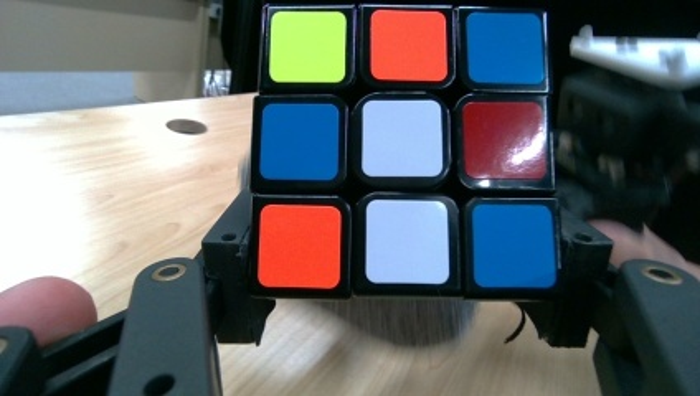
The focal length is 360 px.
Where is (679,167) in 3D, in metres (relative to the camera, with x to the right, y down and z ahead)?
(0.157, -0.014, 0.168)

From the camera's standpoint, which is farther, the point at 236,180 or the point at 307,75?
the point at 236,180

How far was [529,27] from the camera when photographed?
75 millimetres

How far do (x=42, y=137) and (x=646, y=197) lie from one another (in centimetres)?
47.9

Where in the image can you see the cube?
(403, 152)

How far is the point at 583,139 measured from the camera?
0.609ft

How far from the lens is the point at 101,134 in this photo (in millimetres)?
384

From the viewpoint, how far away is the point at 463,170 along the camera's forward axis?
0.074 m

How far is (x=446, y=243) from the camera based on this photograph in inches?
2.83

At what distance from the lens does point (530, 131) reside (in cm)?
7.4

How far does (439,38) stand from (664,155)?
6.36 inches

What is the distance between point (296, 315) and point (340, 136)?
0.199 metres

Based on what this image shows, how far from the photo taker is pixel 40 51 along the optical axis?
125.9 cm

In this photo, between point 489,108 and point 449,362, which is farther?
point 449,362

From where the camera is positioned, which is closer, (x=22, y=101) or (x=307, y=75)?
(x=307, y=75)

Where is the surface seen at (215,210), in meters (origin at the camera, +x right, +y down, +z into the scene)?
(-0.120, 0.012, 0.323)

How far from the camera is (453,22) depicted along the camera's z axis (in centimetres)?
7.5

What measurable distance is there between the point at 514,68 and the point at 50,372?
10.4 cm
